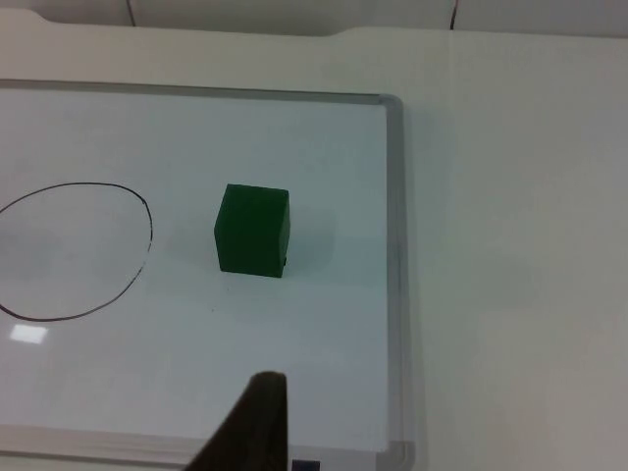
depth of the spot at (334,294)
(Unit: centimetres) No need to be exact. Reply in plain English.
Answer: It's 46 centimetres away.
Checking: how far is the spot at (256,29) from my camera right now, in centimetres? No need to be exact. Reply in plain English.
Answer: I'd estimate 76 centimetres.
what is distance of the spot at (168,294) to the camera
(Unit: centimetres) No need to be exact. Reply in plain English.
Answer: About 46 centimetres from the camera.
Determine whether the spot at (489,242) or the spot at (139,375) is closer to the camera. Reply in plain English.
Answer: Should be the spot at (139,375).
Along the viewing direction, how far away is the spot at (305,343), in centimetres? No need to be exact. Reply in plain English.
Answer: Estimated at 43 centimetres.
Estimate the distance that separates the spot at (72,288) and the spot at (489,242). (Unit: centimetres) No need to be exact. Reply in plain English.
Answer: Straight line: 34 centimetres.
